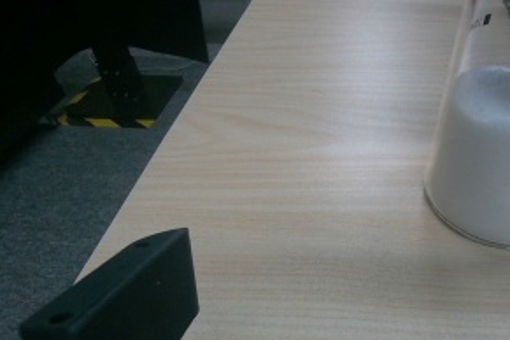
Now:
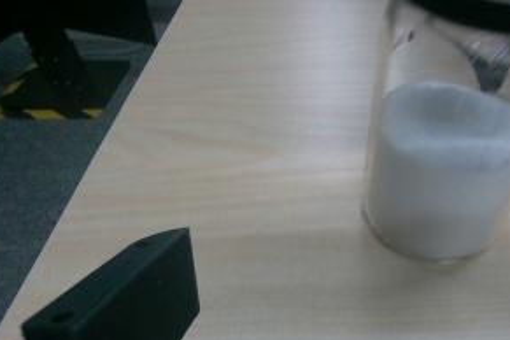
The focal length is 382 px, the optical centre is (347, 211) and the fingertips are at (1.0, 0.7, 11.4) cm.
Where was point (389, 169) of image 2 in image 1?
[460, 144]
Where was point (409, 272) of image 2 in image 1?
[471, 255]
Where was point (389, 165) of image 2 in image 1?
[461, 140]
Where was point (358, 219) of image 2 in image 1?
[420, 203]
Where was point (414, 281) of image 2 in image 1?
[476, 264]
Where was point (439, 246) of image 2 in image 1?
[506, 229]
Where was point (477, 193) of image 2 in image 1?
out of view
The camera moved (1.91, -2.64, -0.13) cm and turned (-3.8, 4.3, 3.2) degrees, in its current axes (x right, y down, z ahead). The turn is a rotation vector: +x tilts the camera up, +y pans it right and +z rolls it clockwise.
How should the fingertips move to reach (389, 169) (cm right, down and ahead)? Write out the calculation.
Same point in image 1: (460, 144)
Lens distortion: small
Corrected for the turn = (460, 144) rotated by (3.8, -4.3, -3.2) degrees = (426, 114)
Parallax in y = 114 − 169 = -55 px
Pixels from centre = 114 − 211 = -97 px
Depth = (focal length × move down − pixels from centre × move ahead) / parallax = (382 × (-2.64) − (-97) × (-0.13)) / (-55) = (-1008.48 − 12.61) / (-55) = -1021.09 / (-55) = 18.6 cm
Right of the camera = (x − centre x) × depth / focal length = (389 − 347) × 18.6 / 382 = 2.0 cm
Down from the camera = (y − centre y) × depth / focal length = (169 − 211) × 18.6 / 382 = -2.0 cm
Offset = (right, down, depth) − fingertips = (2.0, -2.0, 18.6) − (1.0, 0.7, 11.4) = (1.0, -2.7, 7.2) cm
Between the fingers? no
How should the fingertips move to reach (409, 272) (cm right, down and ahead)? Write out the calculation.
Same point in image 1: (471, 255)
Lens distortion: small
Corrected for the turn = (471, 255) rotated by (3.8, -4.3, -3.2) degrees = (441, 223)
Parallax in y = 223 − 272 = -49 px
Pixels from centre = 223 − 211 = 12 px
Depth = (focal length × move down − pixels from centre × move ahead) / parallax = (382 × (-2.64) − 12 × (-0.13)) / (-49) = (-1008.48 − (-1.56)) / (-49) = -1006.92 / (-49) = 20.5 cm
Right of the camera = (x − centre x) × depth / focal length = (409 − 347) × 20.5 / 382 = 3.3 cm
Down from the camera = (y − centre y) × depth / focal length = (272 − 211) × 20.5 / 382 = 3.3 cm
Offset = (right, down, depth) − fingertips = (3.3, 3.3, 20.5) − (1.0, 0.7, 11.4) = (2.3, 2.6, 9.1) cm
Between the fingers? no
